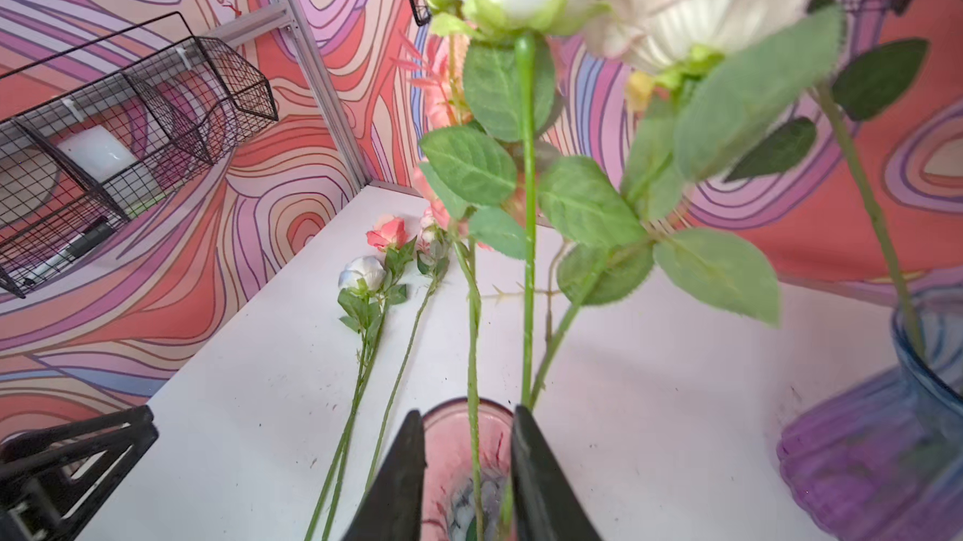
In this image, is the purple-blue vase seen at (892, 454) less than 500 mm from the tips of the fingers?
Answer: yes
